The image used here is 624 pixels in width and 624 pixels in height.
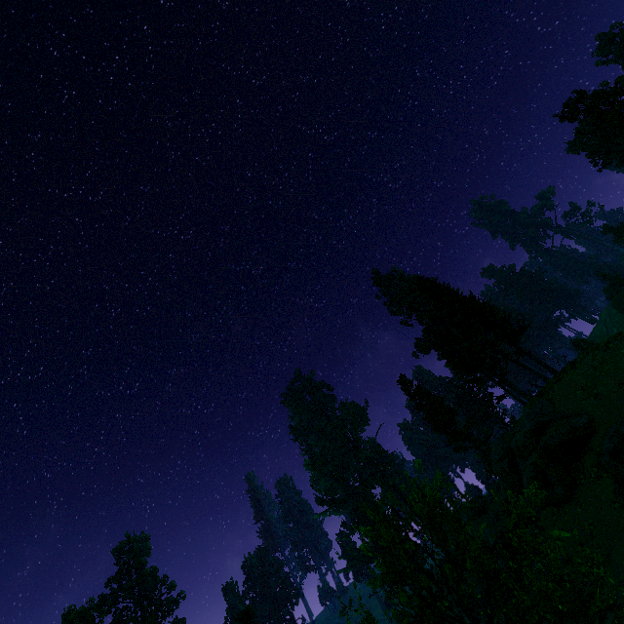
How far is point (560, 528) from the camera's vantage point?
21.7m

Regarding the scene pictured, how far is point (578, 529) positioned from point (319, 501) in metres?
69.3

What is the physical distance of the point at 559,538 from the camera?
21719mm

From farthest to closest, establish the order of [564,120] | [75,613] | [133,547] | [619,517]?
[133,547] > [75,613] > [564,120] > [619,517]

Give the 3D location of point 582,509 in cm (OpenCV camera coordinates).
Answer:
(1669, 1218, 1925)

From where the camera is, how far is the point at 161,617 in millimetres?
68125

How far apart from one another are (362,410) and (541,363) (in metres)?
50.2

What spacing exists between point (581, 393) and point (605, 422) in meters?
2.52

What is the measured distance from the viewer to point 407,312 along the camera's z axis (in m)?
61.8

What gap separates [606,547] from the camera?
57.0 ft

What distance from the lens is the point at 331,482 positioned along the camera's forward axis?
72.2 metres

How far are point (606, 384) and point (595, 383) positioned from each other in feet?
2.54

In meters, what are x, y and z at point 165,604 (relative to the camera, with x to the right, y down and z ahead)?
(-33.01, 65.69, 70.19)

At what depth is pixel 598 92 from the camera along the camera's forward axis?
37.4m

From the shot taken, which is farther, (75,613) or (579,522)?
(75,613)

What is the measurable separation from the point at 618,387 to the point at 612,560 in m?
9.30

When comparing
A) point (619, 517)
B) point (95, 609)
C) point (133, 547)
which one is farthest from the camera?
point (133, 547)

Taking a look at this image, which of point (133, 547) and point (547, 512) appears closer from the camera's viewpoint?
point (547, 512)

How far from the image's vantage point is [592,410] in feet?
64.3

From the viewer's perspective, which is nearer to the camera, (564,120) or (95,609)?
(564,120)

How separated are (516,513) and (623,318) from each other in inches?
2937

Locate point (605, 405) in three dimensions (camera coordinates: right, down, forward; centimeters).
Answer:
(1783, 565, 1892)

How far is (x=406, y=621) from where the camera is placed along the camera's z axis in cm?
732
